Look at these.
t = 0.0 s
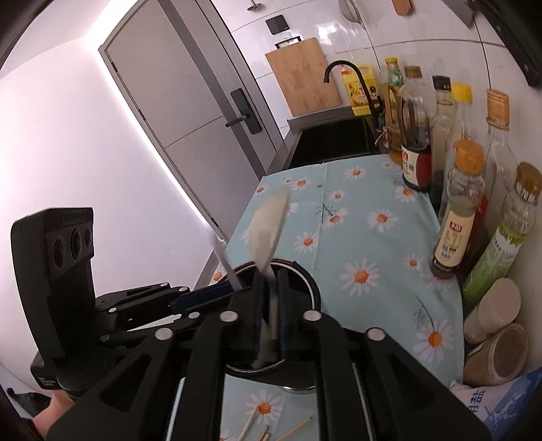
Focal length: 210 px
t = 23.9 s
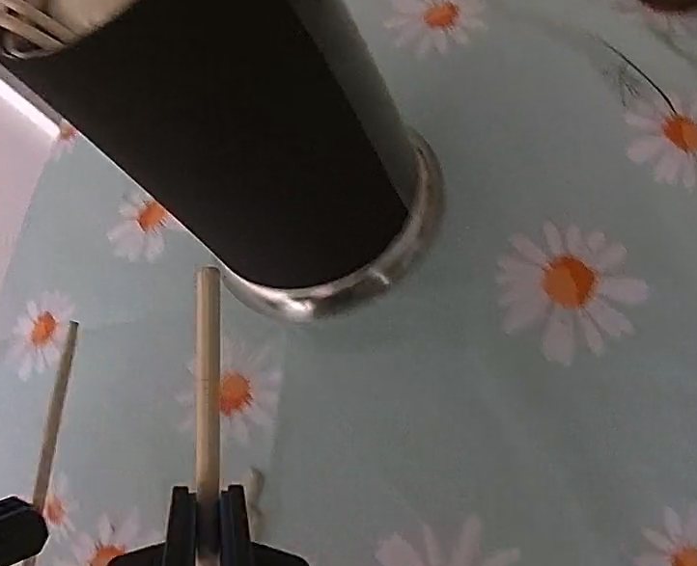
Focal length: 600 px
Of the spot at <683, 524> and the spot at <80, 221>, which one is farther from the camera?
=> spot at <80, 221>
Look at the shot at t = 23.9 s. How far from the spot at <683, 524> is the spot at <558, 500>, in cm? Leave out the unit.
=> 5.0
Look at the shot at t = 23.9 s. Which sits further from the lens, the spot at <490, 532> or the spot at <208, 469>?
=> spot at <490, 532>
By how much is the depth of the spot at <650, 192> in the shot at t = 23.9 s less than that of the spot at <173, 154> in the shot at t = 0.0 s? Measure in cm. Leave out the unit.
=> 112.5
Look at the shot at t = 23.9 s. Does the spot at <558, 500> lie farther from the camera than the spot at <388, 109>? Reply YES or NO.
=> NO
